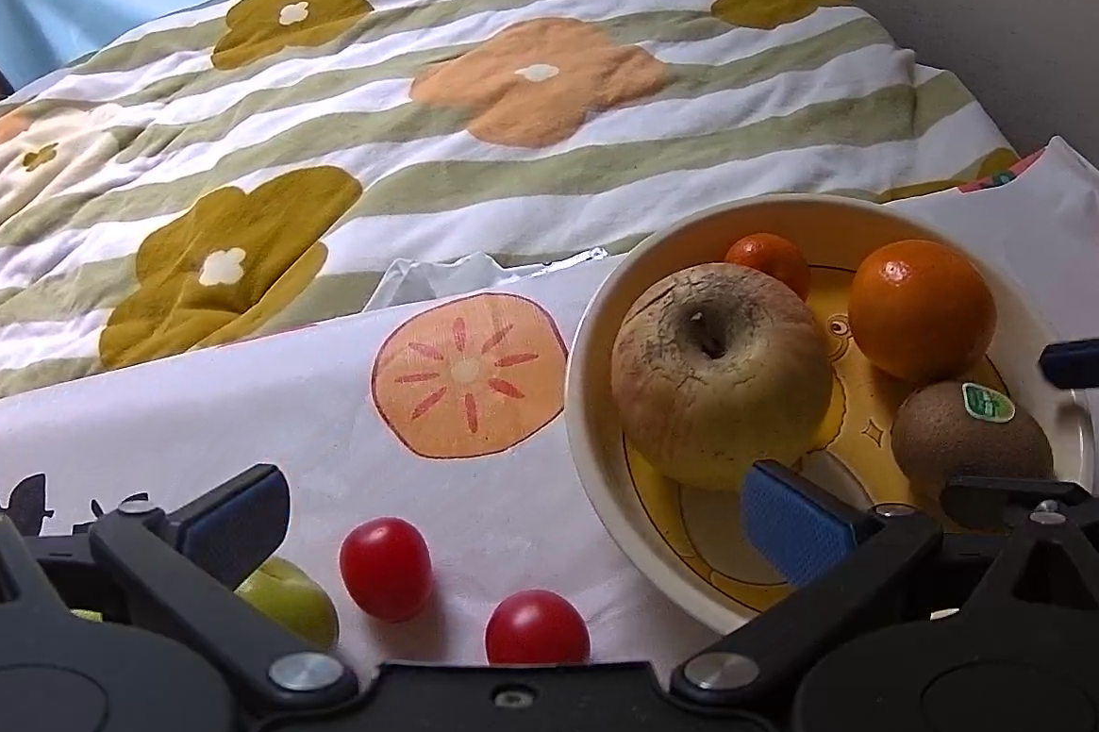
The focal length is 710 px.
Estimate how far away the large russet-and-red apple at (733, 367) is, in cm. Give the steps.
Physical size ≈ 6.7 cm
Edge pixels: (622, 421), (817, 328)
Size in pixels = √((817 − 622)² + (421 − 328)²) = 216 px
Distance from the camera = focal length × physical size / size in pixels = 710 × 6.7 / 216 = 22.0 cm
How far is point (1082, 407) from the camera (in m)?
0.199
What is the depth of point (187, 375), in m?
0.311
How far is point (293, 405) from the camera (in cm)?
29.2
